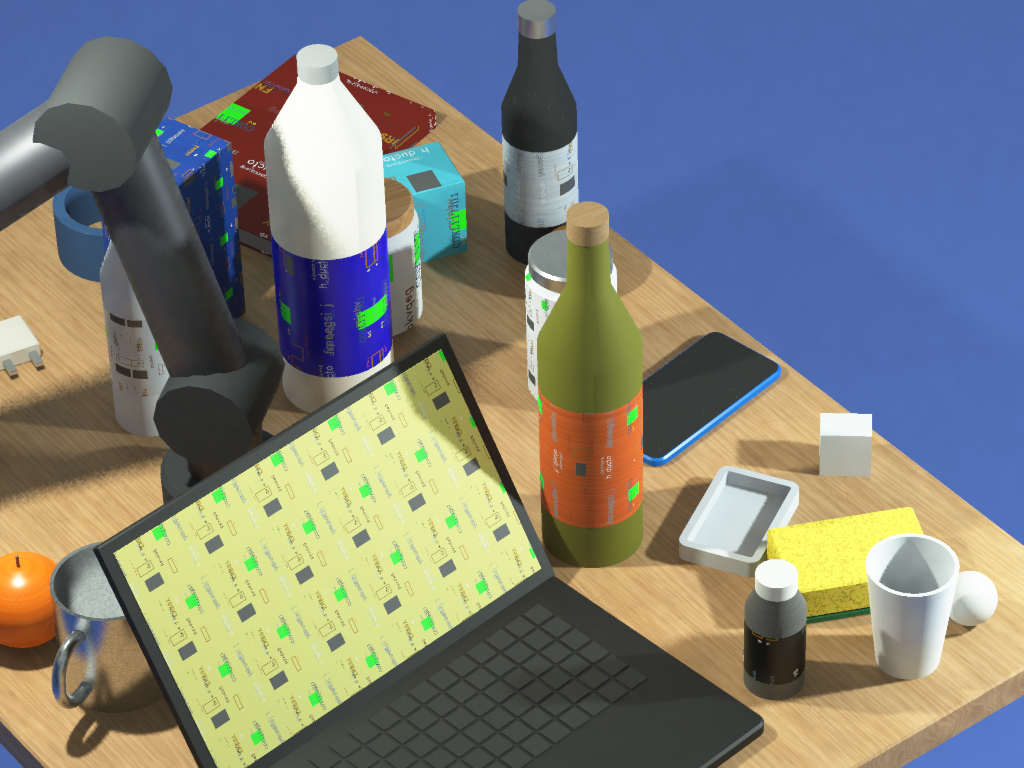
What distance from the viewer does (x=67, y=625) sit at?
9.356 ft

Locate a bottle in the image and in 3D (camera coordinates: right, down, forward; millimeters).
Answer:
(775,632), at (185, 175, 2843)

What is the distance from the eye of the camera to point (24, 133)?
2.839 m

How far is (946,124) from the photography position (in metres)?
4.945

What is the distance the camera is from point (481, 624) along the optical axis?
9.633 ft

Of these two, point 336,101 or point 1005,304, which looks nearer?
point 336,101

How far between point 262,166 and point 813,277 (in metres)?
1.473

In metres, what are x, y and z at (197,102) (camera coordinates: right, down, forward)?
(-0.390, -0.349, 5.018)

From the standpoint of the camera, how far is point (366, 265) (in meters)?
3.055

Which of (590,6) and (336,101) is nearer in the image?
(336,101)

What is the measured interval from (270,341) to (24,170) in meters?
0.262

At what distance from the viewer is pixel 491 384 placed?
3.163 meters

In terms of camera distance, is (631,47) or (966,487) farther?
(631,47)

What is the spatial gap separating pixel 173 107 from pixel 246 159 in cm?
166.3

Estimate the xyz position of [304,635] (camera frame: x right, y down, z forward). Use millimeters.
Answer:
(-146, 177, 2850)

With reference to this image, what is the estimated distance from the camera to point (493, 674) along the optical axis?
9.500ft

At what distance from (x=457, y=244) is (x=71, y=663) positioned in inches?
22.83

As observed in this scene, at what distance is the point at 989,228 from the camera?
188.34 inches
